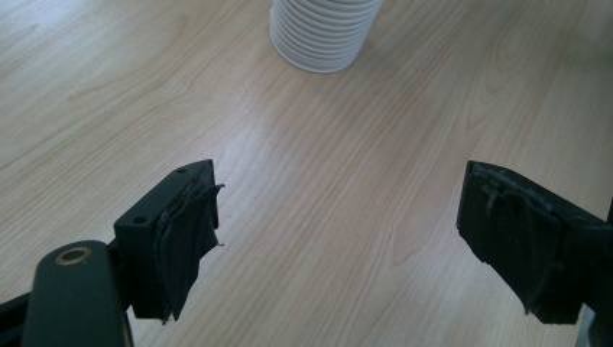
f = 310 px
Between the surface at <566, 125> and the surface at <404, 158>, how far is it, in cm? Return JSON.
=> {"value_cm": 16.3}
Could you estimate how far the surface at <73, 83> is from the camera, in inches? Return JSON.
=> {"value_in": 7.8}
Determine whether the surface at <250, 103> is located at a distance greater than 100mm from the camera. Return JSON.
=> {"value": true}
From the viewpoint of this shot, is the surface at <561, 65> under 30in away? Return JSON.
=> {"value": true}
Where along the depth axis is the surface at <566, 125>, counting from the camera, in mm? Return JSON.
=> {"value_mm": 269}
